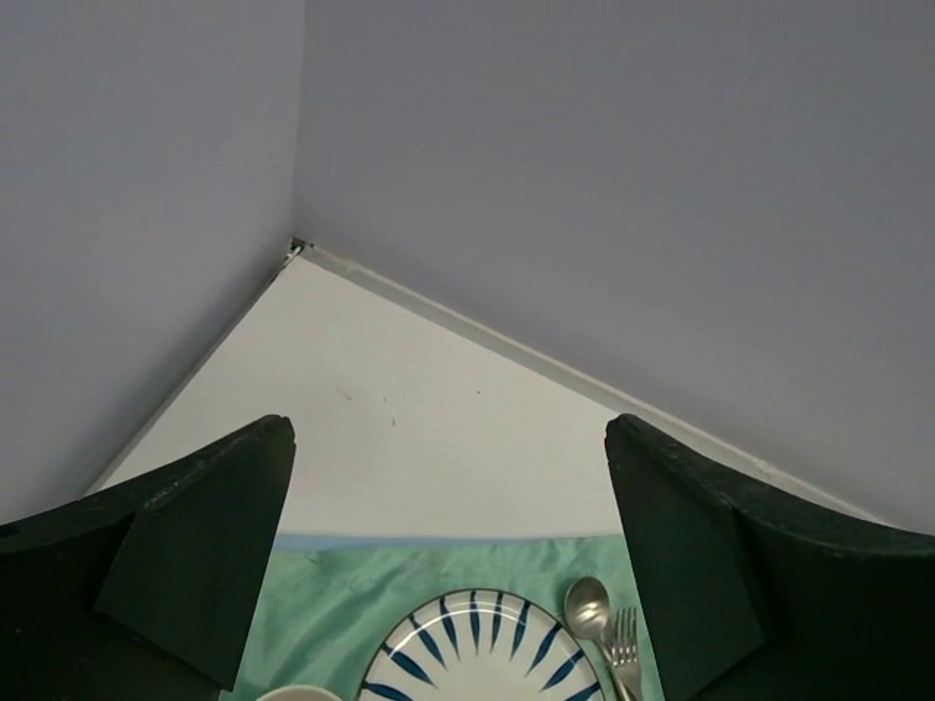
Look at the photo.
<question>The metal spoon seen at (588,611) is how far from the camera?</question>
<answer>Along the camera's viewing axis, the metal spoon seen at (588,611) is 49.1 centimeters out.</answer>
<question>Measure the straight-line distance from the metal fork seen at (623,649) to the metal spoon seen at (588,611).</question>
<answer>The distance separating the metal fork seen at (623,649) and the metal spoon seen at (588,611) is roughly 4.5 centimeters.</answer>
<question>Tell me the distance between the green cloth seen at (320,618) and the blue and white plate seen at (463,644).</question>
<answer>The distance separating the green cloth seen at (320,618) and the blue and white plate seen at (463,644) is roughly 11.5 centimeters.</answer>
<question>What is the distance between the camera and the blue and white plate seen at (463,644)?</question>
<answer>The camera is separated from the blue and white plate seen at (463,644) by 45.5 centimeters.</answer>
